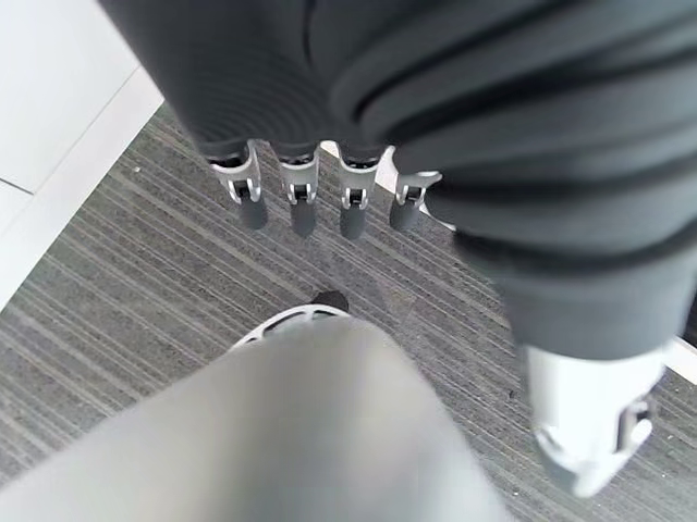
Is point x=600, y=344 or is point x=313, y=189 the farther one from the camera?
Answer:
Point x=313, y=189.
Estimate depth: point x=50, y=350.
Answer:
~60.3 cm.
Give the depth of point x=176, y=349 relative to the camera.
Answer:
~61.0 cm.
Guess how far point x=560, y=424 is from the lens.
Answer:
~11.8 cm.
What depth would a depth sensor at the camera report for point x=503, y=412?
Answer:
~62.3 cm.
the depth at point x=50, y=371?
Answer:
~60.1 cm.
